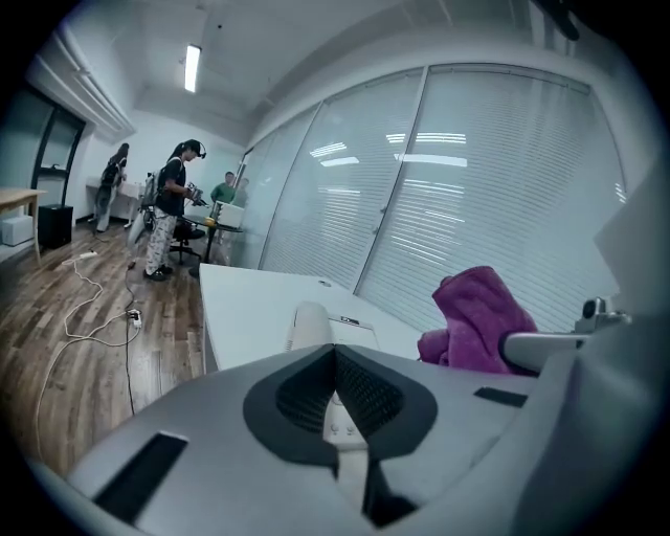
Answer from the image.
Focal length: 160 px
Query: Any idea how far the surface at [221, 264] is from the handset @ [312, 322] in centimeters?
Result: They're about 280.0 centimeters apart.
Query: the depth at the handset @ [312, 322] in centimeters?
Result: Looks like 22.9 centimeters.
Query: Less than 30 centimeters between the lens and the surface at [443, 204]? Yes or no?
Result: no
